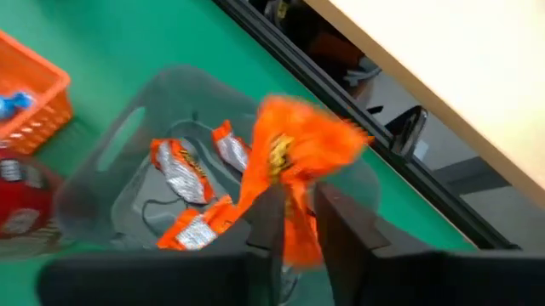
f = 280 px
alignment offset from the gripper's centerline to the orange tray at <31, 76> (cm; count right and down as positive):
[-21.0, -3.6]
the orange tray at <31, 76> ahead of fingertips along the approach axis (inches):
5.5
